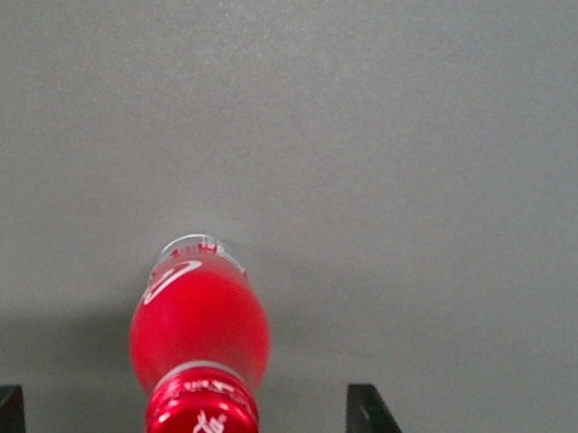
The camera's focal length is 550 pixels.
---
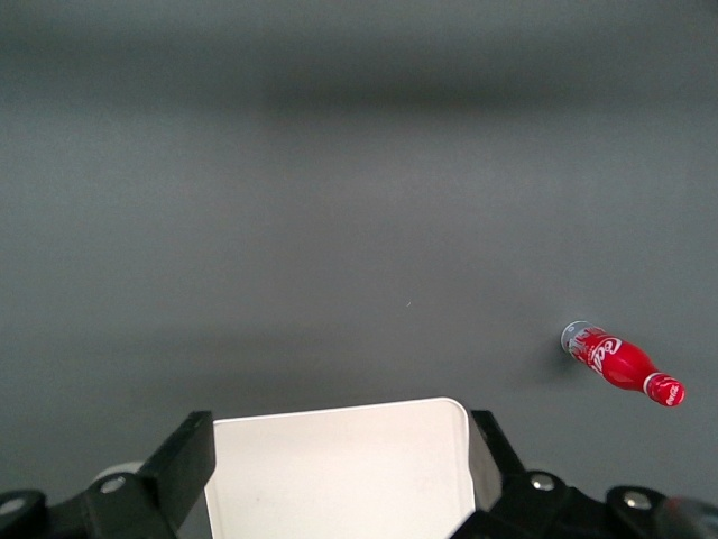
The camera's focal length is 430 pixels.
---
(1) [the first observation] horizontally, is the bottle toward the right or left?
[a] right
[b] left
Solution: b
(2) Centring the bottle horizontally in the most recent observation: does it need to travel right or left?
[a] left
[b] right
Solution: a
